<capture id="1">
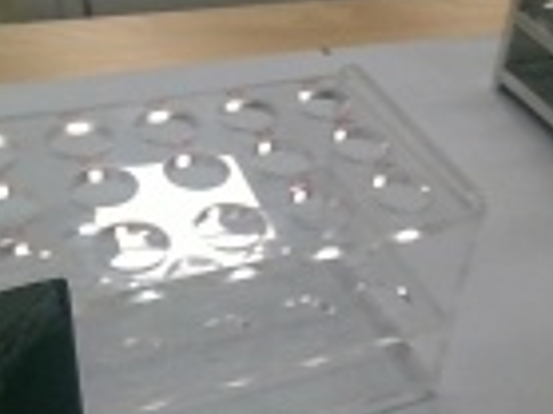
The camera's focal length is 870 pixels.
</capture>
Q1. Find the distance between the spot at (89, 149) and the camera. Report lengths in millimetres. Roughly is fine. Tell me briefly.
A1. Depth: 237 mm.

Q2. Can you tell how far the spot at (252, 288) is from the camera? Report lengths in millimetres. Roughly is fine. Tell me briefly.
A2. I'd estimate 214 mm.

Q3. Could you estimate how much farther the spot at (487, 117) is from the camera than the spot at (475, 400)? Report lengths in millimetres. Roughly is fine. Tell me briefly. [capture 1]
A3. 144 mm more distance.

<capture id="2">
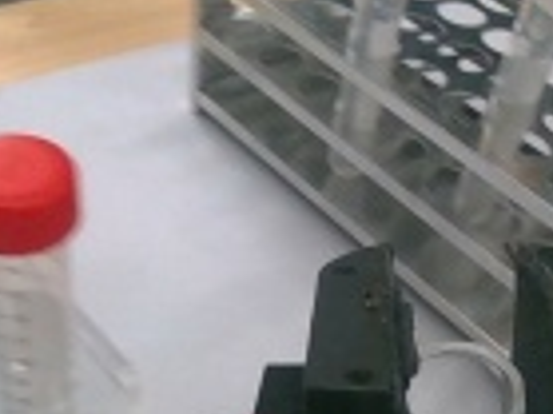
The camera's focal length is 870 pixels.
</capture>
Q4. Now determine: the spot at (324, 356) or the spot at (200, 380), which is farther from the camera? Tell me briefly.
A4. Farther: the spot at (200, 380)

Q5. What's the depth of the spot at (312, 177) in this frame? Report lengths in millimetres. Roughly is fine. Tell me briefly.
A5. About 342 mm.

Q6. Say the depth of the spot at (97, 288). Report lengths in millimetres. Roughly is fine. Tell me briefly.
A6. 309 mm or so.

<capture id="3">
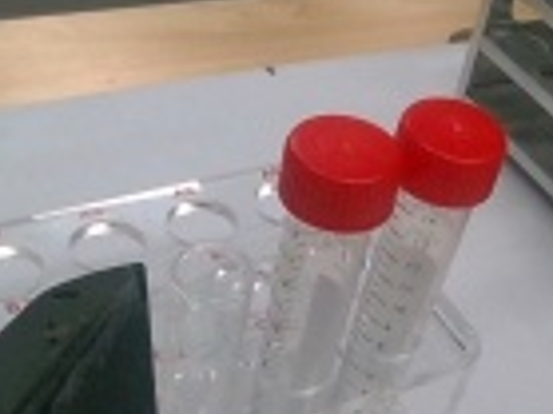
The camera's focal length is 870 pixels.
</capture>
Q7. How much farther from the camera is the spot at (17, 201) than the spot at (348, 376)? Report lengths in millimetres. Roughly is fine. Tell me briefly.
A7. Around 137 mm deeper.

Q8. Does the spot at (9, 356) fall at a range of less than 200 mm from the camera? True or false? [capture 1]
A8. True

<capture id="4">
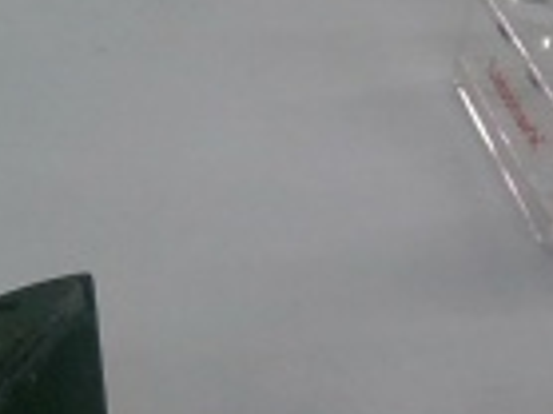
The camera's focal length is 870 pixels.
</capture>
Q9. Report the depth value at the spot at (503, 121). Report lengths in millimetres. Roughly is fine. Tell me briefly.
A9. Maybe 249 mm.

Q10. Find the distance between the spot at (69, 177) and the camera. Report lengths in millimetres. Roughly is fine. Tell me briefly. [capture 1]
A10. About 224 mm.

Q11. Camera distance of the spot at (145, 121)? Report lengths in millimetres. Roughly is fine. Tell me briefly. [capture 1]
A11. It's roughly 251 mm from the lens.

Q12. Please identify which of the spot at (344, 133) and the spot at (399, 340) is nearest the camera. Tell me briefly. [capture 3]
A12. The spot at (344, 133), I think.

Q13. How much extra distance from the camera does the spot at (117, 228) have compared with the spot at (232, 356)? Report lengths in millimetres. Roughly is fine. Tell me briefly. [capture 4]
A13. 29 mm.

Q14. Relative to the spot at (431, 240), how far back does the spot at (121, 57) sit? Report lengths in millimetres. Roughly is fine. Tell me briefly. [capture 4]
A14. 56 mm, approximately.

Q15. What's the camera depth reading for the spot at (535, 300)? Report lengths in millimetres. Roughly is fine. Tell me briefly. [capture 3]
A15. Close to 312 mm.

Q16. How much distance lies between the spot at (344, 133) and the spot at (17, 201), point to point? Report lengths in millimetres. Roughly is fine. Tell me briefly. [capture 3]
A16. It's about 200 mm.

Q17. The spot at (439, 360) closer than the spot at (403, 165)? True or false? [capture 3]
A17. False

